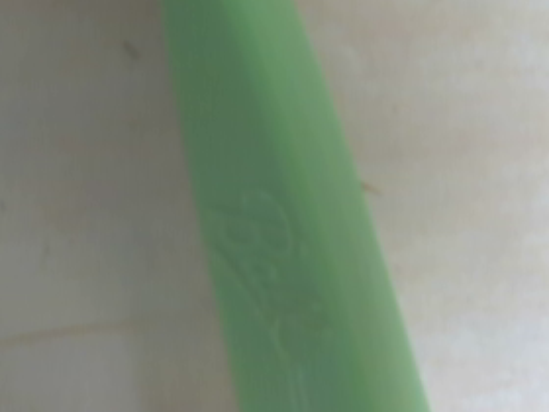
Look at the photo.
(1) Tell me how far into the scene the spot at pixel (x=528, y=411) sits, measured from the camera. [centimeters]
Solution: 18.3 cm
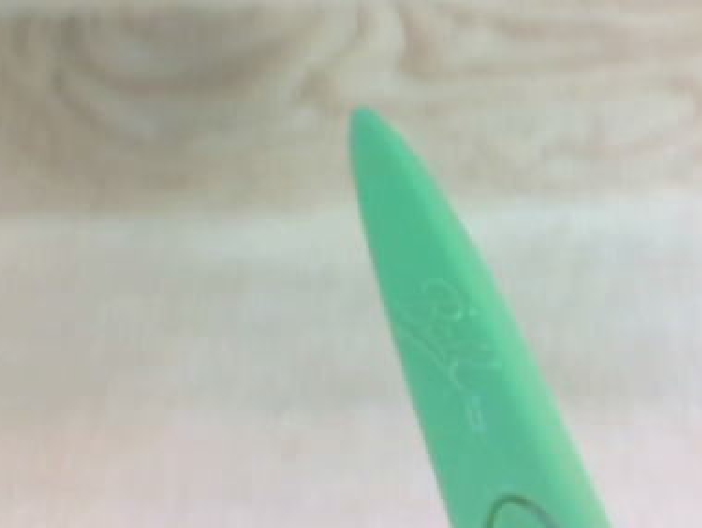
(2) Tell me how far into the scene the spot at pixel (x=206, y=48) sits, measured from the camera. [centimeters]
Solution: 27.1 cm
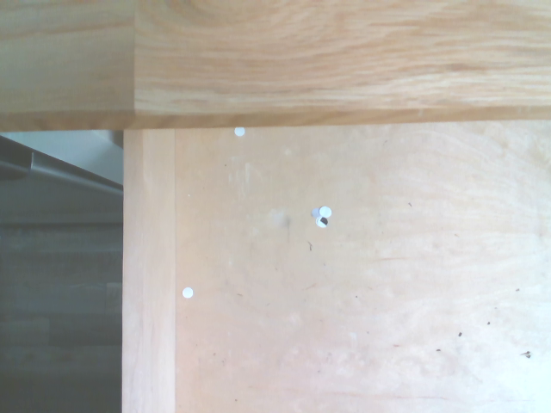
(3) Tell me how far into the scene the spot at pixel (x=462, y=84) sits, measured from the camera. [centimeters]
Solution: 20.6 cm
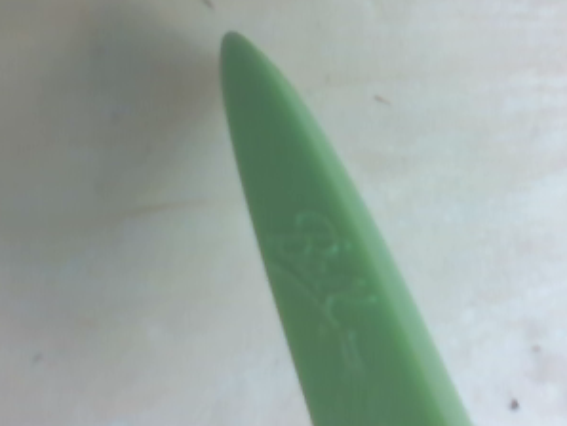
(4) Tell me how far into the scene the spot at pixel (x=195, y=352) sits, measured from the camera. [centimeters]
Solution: 24.1 cm
